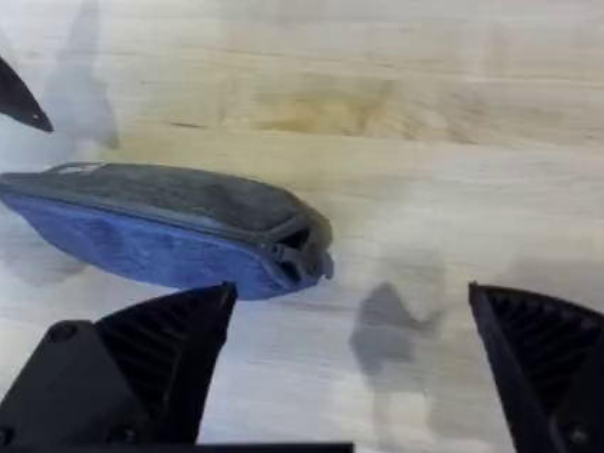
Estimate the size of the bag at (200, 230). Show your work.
Real size ~ 22.3 cm
Edges: (2, 200), (325, 250)
Apparent size = sqrt((325 - 2)**2 + (250 - 200)**2) = 327 px
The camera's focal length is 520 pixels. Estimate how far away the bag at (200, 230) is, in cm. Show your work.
Distance from the camera = focal length * real size / apparent size = 520 * 22.3 / 327 = 35.5 cm
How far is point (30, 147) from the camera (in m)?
0.467
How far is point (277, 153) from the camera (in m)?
0.413
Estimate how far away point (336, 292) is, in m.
0.392
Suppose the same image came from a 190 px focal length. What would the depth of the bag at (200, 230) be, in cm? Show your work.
Distance from the camera = focal length * real size / apparent size = 190 * 22.3 / 327 = 13.0 cm
